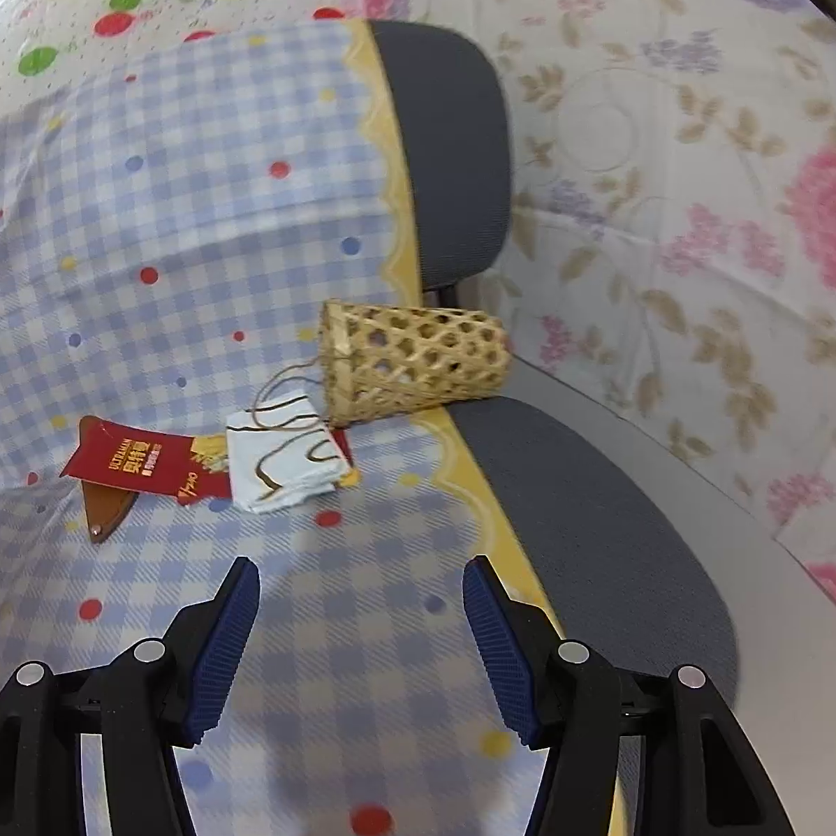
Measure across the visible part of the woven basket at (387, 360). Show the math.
True span ≈ 7.4 cm
Edge pixels: (409, 307), (421, 409)
Apparent span = √((421 - 409)² + (409 - 307)²) = 103 px
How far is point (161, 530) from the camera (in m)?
0.245
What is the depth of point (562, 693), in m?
0.065
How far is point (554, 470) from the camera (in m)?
0.257
